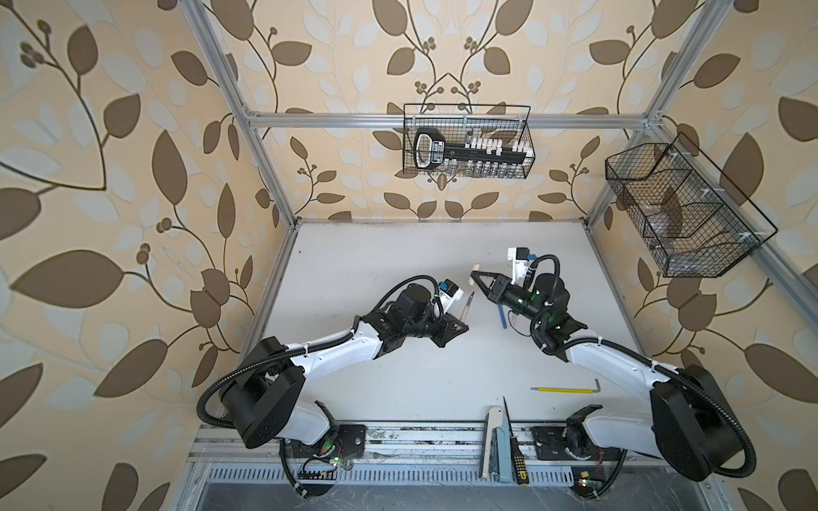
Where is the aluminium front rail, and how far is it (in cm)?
(319, 457), 66.6 cm
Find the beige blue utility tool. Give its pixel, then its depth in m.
(494, 426), 0.749 m
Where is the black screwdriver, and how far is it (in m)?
(520, 471), 0.690 m
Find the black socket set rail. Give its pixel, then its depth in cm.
(480, 156), 83.5 cm
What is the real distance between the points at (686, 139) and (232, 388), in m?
1.094
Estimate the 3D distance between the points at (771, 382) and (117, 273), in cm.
126.9
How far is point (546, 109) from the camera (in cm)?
91.6
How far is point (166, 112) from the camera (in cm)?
67.8
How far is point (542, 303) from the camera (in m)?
0.624
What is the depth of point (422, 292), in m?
0.662
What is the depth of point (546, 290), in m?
0.628
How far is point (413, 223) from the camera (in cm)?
123.5
